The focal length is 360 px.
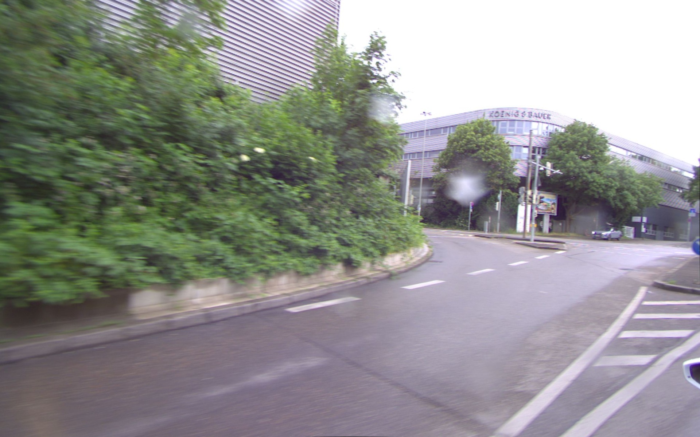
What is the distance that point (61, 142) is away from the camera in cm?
607

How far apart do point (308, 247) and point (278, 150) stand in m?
2.48

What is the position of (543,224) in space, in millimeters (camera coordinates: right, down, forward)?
(25986, 473, 48866)

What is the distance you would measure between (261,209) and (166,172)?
6.10 feet

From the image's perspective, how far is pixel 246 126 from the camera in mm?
7956

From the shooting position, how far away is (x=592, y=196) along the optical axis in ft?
175

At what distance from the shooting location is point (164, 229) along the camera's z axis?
5417 millimetres

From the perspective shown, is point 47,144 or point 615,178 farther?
point 615,178

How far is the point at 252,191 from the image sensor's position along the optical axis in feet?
26.1

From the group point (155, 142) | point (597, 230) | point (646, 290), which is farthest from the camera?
point (597, 230)

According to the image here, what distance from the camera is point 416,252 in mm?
13276

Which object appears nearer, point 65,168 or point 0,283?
point 0,283

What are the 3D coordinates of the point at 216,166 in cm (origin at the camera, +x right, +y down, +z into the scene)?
(-275, -105, 725)

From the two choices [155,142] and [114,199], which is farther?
[155,142]

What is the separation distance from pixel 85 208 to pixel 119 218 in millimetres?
461

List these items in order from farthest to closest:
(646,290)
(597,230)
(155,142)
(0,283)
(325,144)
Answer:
1. (597,230)
2. (325,144)
3. (646,290)
4. (155,142)
5. (0,283)

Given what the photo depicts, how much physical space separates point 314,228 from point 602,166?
1955 inches

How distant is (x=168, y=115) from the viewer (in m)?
7.02

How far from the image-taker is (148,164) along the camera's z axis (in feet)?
21.2

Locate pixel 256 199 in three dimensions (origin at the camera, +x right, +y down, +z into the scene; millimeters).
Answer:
(-2002, -443, 7474)

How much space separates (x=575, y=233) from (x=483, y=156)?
15823 mm

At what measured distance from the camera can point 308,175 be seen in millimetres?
8998

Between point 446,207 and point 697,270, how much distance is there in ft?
140
